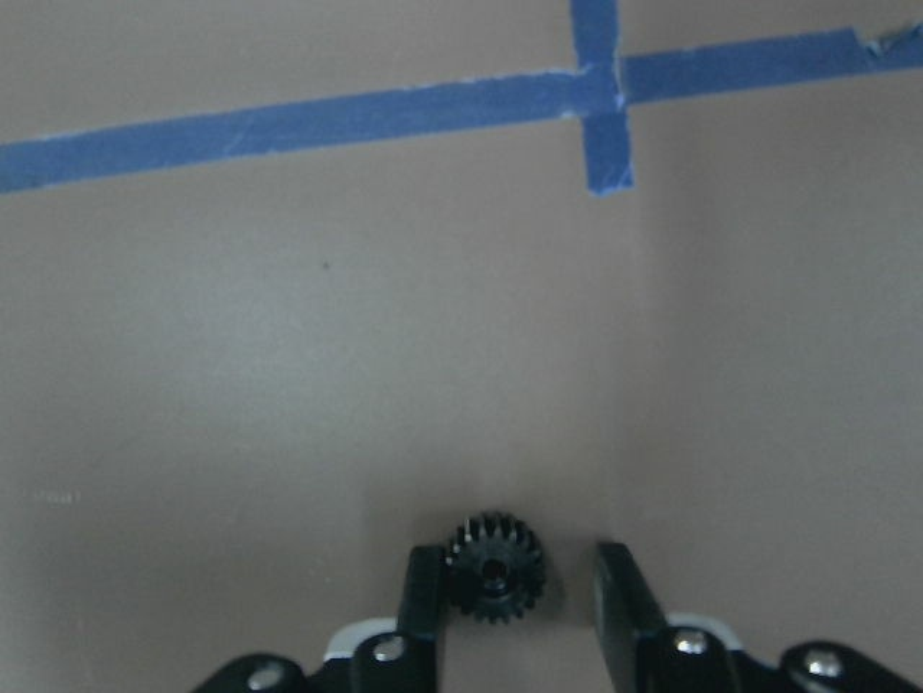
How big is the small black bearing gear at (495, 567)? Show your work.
Real size ≈ 2.4 cm
Endpoints: (491, 512), (499, 620)
Size in pixels = √((499 − 491)² + (620 − 512)²) = 108 px
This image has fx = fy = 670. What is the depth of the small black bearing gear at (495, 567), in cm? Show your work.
Depth = focal length × real size ÷ size in pixels = 670 × 2.4 ÷ 108 = 14.9 cm
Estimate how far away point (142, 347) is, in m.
0.147
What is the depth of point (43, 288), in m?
0.146
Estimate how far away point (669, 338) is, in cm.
14.8
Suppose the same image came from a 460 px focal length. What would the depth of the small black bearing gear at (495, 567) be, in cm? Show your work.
Depth = focal length × real size ÷ size in pixels = 460 × 2.4 ÷ 108 = 10.2 cm
